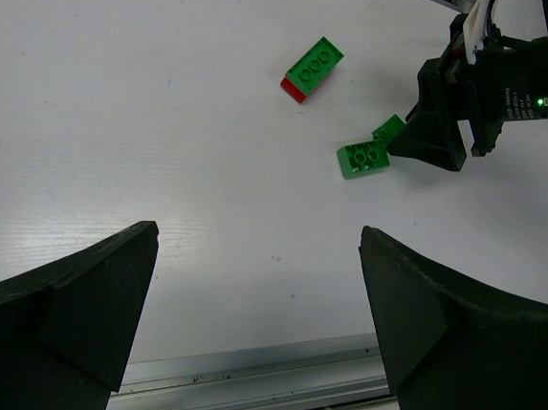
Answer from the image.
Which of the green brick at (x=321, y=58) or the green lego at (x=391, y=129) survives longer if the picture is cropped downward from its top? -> the green lego
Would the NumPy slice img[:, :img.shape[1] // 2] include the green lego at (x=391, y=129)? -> no
